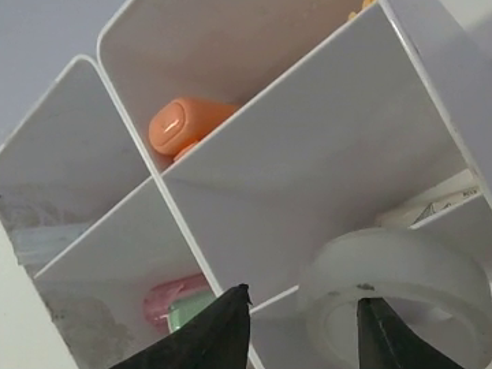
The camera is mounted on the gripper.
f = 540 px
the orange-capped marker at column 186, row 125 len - 3 cm
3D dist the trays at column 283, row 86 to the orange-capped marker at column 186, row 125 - 4 cm
